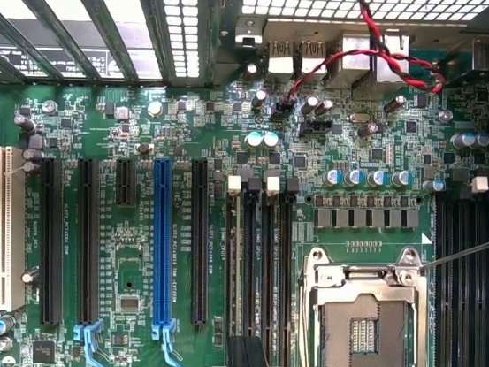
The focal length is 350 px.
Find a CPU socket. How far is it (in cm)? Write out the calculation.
Position in the image: (367, 326)
Edges: (300, 325), (427, 325)
Size in pixels = 427 - 300 = 127 px
Actual size ≈ 7.7 cm
Distance from the camera = focal length × actual size / size in pixels = 350 × 7.7 / 127 = 21.2 cm
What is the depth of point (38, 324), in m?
0.19
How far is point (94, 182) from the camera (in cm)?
19.1
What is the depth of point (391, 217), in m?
0.20
